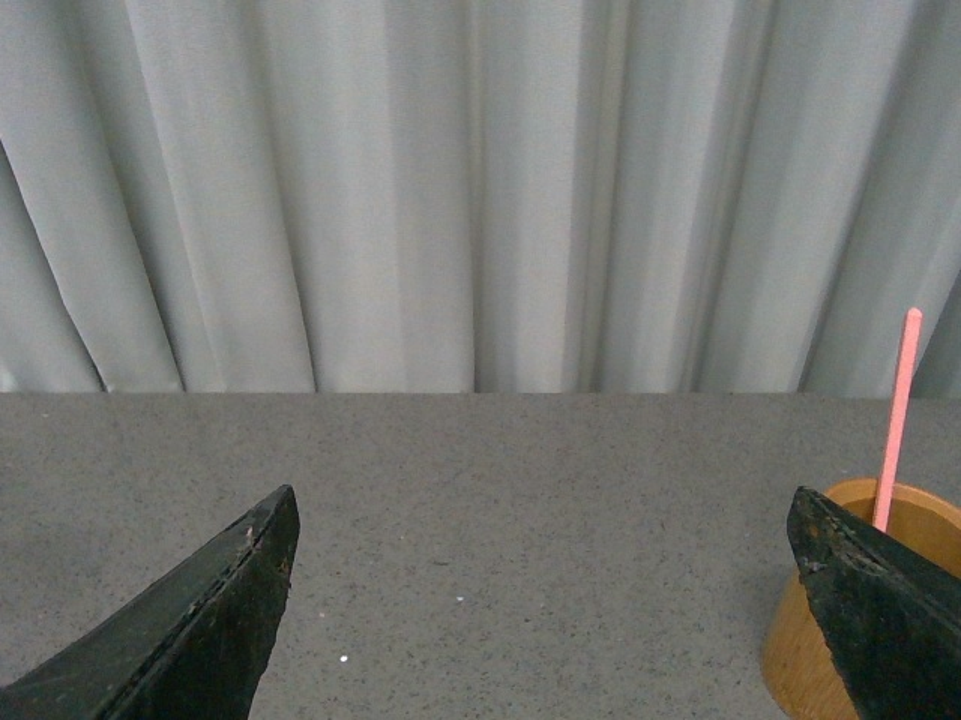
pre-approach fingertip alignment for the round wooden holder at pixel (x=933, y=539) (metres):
0.24 to the right / 0.17 down
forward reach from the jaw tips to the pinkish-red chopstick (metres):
0.21
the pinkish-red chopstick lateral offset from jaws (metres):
0.22 to the right
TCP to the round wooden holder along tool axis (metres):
0.16
